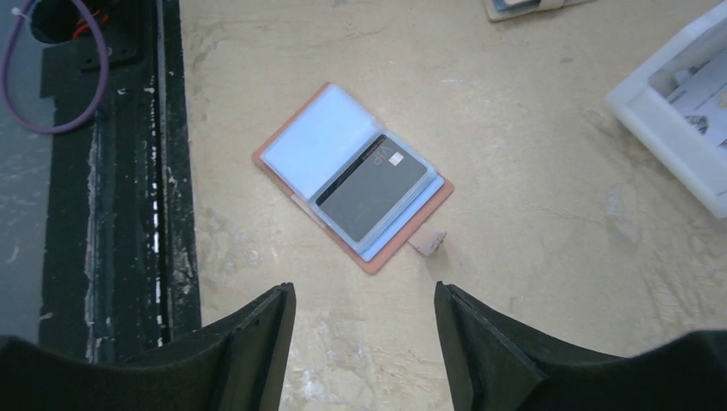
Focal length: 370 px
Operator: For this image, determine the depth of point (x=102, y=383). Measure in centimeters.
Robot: 4.5 cm.
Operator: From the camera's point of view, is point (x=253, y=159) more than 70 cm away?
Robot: No.
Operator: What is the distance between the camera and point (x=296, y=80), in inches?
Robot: 14.6 in.
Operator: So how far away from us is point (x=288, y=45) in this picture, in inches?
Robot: 15.2 in.
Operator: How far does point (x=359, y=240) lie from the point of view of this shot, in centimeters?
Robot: 30.4 cm.
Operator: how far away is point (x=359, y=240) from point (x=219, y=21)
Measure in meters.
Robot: 0.299 m.
